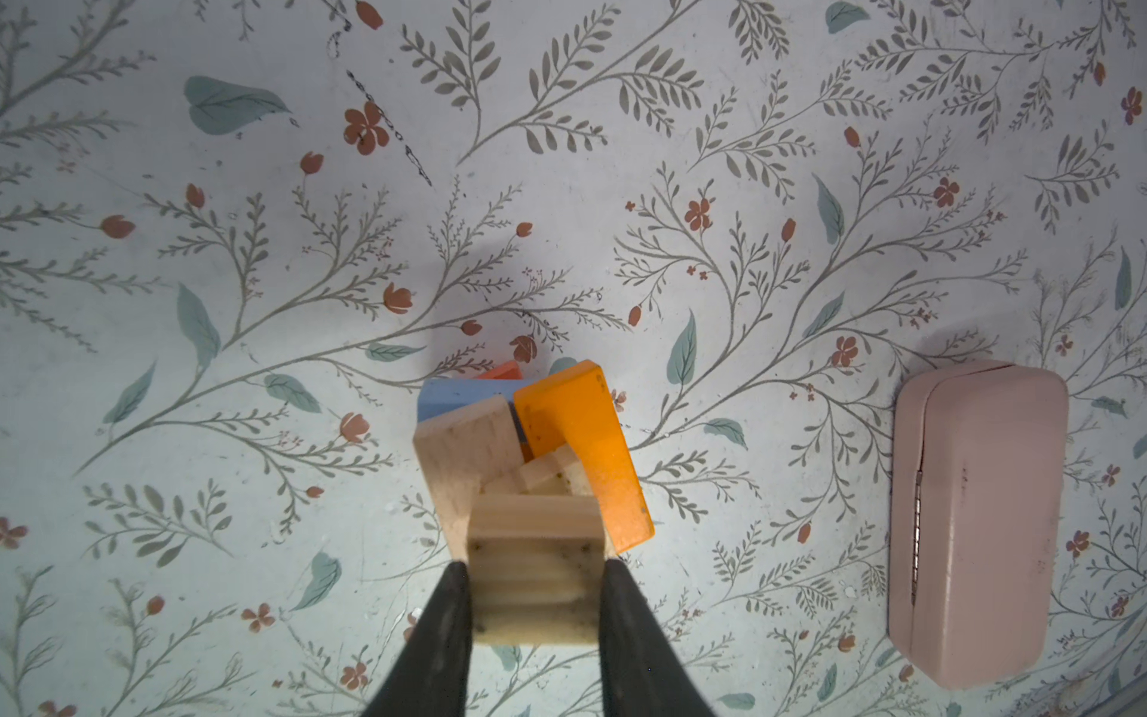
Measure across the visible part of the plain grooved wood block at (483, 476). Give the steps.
Real size ≈ 2.8 cm
Opposite edges: (430, 494), (521, 464)
Apparent size = √((521 - 430)² + (494 - 464)²) = 96 px
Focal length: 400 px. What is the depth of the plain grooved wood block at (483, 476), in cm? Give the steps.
Depth = focal length · real size / apparent size = 400 · 2.8 / 96 = 11.7 cm
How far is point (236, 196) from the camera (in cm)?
14.9
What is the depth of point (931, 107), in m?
0.20
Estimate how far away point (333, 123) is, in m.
0.15
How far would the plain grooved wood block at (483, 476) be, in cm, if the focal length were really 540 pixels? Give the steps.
Depth = focal length · real size / apparent size = 540 · 2.8 / 96 = 15.8 cm
